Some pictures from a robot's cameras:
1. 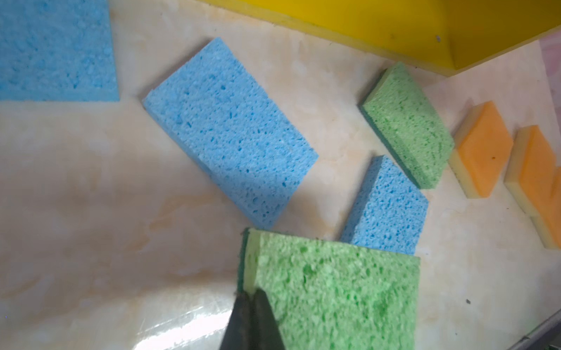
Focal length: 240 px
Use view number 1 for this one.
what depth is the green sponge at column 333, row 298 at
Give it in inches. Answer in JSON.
{"estimate_in": 4.4}
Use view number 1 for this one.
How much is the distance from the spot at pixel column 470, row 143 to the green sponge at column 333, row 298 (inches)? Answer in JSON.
{"estimate_in": 11.9}
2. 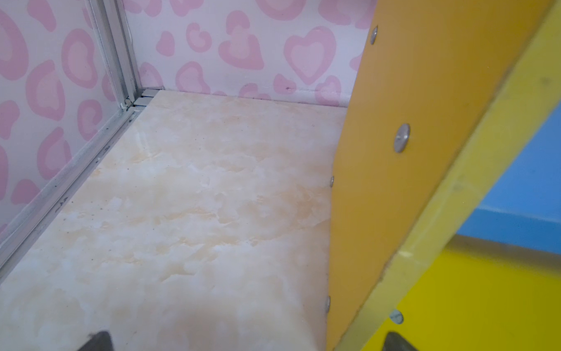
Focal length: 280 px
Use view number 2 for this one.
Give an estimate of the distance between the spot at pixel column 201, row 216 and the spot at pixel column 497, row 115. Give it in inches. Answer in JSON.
{"estimate_in": 9.0}
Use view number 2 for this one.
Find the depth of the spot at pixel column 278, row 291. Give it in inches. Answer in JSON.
{"estimate_in": 8.3}
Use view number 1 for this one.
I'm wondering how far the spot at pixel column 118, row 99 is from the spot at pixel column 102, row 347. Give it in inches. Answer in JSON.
{"estimate_in": 5.5}
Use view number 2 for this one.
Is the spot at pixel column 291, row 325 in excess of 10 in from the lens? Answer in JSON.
{"estimate": false}
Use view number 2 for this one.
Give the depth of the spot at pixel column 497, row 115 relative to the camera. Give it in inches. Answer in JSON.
{"estimate_in": 2.7}
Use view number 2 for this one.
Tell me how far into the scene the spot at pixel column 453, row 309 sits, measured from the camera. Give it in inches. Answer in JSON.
{"estimate_in": 8.1}
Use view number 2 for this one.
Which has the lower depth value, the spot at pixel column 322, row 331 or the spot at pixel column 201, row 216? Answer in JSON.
{"estimate": "spot at pixel column 322, row 331"}
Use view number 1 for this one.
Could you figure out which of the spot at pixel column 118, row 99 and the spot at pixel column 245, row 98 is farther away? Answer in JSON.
{"estimate": "spot at pixel column 245, row 98"}
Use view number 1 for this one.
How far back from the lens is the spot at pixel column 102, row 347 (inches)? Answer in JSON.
{"estimate_in": 5.0}
